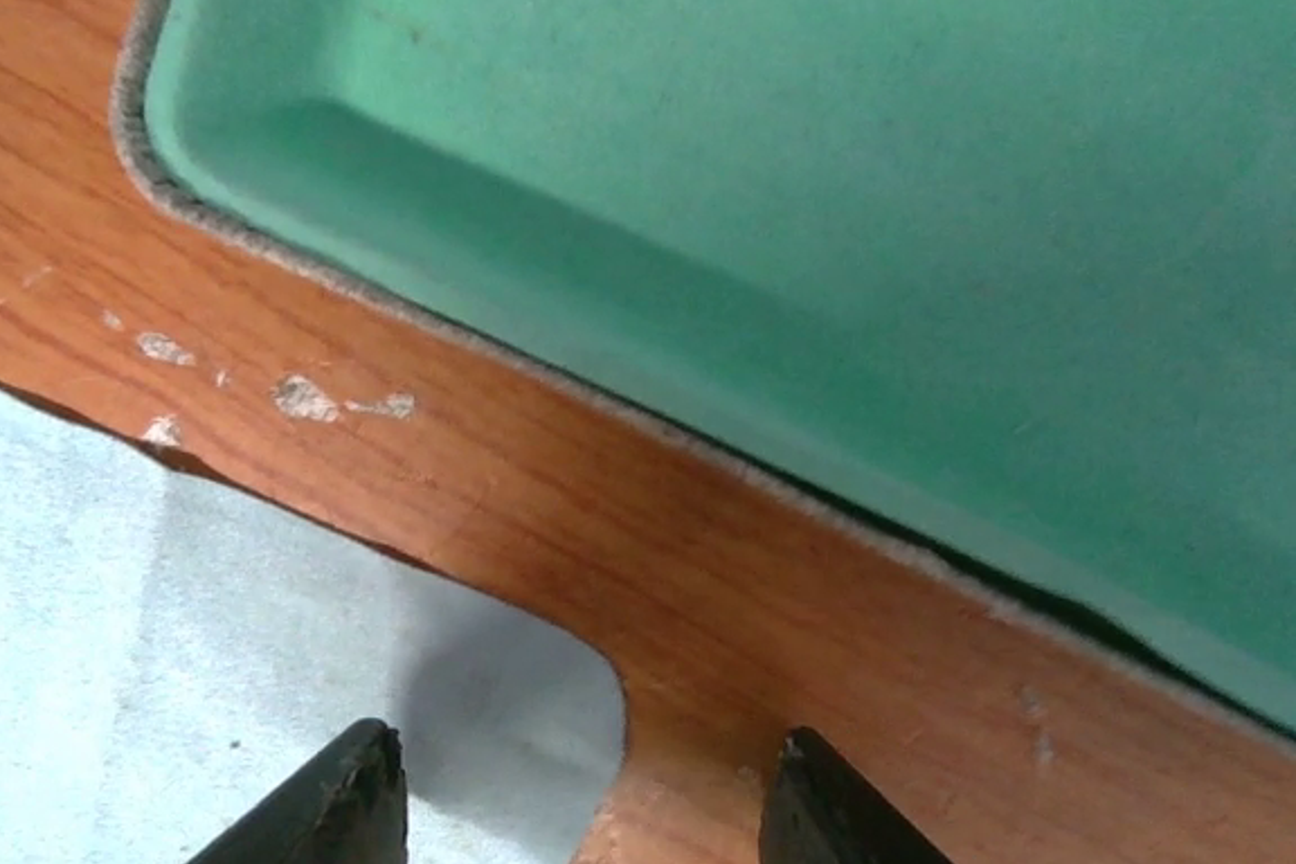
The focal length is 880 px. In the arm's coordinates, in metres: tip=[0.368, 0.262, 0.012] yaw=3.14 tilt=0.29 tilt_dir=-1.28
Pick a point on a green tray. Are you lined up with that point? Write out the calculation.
Green tray: pixel (914, 205)
Going straight down, the gripper lands at: (590, 748)
Error right in the picture ≈ 0.032 m
Error up in the picture ≈ 0.058 m
Picture right, in the arm's axes = (cos(yaw), sin(yaw)) = (cos(3.14), sin(3.14)) = (-1.000, 0.002)
Picture up, in the arm's axes = (-sin(yaw), cos(yaw)) = (-0.002, -1.000)
Move = error right · picture right + error up · picture up = 0.032 · (-1.000, 0.002) + 0.058 · (-0.002, -1.000) = (-0.032, -0.058) m
Target = tip + move = (0.368, 0.262) + (-0.032, -0.058) = (0.336, 0.204) m
Distance to move = √((-0.032)² + (-0.058)²) = 0.066 m
Lined up (within 0.02 m)? 0.066 ≥ 0.02, so no
